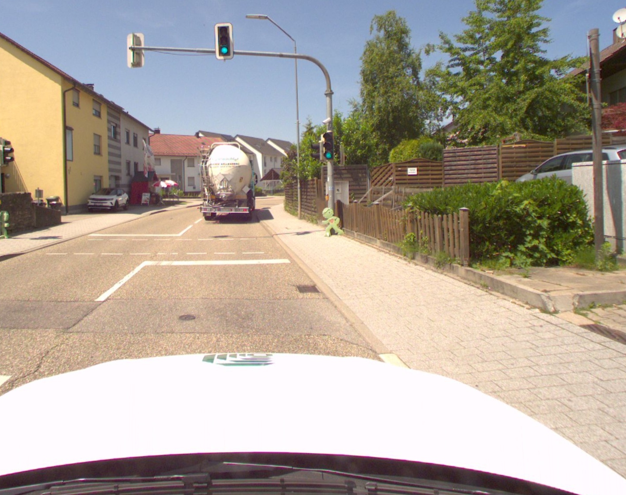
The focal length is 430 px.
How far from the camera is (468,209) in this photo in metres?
7.11

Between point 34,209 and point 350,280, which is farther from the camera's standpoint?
point 34,209

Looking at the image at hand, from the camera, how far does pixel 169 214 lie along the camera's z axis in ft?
87.0

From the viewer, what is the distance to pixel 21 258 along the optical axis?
9.13 m

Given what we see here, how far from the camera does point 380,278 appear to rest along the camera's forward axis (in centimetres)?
727

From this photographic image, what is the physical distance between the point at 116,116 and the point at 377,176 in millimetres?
24534

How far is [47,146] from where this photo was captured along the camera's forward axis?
2151 centimetres

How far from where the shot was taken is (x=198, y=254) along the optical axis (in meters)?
10.5

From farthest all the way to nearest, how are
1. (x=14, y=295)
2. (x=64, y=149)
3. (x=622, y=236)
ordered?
(x=64, y=149)
(x=622, y=236)
(x=14, y=295)

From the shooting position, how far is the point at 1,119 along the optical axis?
20.8 metres

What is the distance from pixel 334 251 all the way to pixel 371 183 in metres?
7.79

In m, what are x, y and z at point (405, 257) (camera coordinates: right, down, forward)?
(1.65, 0.14, 8.81)

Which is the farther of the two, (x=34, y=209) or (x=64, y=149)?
(x=64, y=149)

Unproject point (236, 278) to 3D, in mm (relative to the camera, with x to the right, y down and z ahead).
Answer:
(-1413, 530, 7704)

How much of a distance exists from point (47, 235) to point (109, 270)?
720 centimetres

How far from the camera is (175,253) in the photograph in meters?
10.5

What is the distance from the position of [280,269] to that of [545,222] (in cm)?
437

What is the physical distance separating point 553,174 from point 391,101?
53.8ft

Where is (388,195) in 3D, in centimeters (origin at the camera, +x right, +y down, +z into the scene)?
(235, -177, 1498)

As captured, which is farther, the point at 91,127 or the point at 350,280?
the point at 91,127

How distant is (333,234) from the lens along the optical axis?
44.0ft

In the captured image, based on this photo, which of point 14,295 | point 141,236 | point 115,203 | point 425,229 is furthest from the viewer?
point 115,203

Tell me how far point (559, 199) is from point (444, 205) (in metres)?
1.55
